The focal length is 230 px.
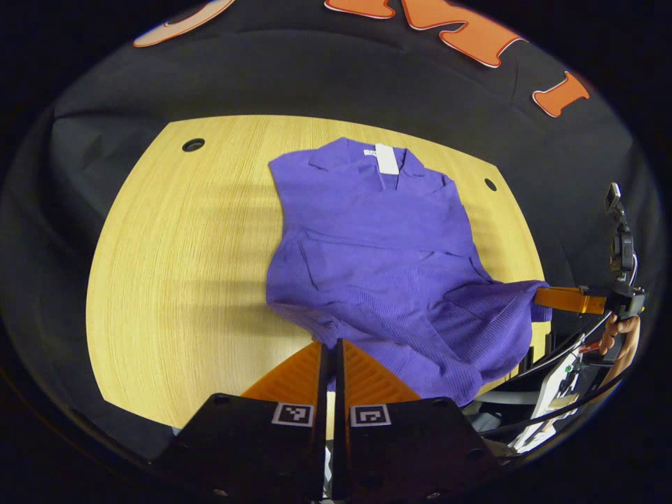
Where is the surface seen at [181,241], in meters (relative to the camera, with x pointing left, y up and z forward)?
(0.262, 0.023, 0.316)

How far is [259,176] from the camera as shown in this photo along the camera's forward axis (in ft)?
1.33

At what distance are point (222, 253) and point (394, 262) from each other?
285 millimetres

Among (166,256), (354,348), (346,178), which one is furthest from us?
(346,178)

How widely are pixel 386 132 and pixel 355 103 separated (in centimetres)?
14.8

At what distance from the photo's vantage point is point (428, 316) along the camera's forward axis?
33.7 cm

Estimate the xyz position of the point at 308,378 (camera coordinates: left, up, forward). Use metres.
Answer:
(0.013, -0.072, 0.095)

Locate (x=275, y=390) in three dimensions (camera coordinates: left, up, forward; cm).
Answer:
(2.7, -7.2, 8.2)

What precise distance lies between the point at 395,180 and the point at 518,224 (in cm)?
46.9

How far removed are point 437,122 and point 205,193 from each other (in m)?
0.63

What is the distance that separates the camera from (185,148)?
1.318 feet

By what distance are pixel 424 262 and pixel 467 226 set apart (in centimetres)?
16.3

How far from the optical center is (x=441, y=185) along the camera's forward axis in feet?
1.64

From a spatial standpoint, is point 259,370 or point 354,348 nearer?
point 354,348

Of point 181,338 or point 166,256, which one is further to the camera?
point 166,256

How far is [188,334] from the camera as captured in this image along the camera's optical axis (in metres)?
0.26

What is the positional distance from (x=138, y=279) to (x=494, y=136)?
3.232 ft

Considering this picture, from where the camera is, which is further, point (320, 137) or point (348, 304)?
point (320, 137)

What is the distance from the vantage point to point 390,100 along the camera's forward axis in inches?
17.01

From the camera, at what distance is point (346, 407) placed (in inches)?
2.83

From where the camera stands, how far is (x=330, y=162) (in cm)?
44.6

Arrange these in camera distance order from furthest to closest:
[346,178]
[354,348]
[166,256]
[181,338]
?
1. [346,178]
2. [166,256]
3. [181,338]
4. [354,348]

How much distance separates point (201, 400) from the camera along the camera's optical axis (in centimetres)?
21.6
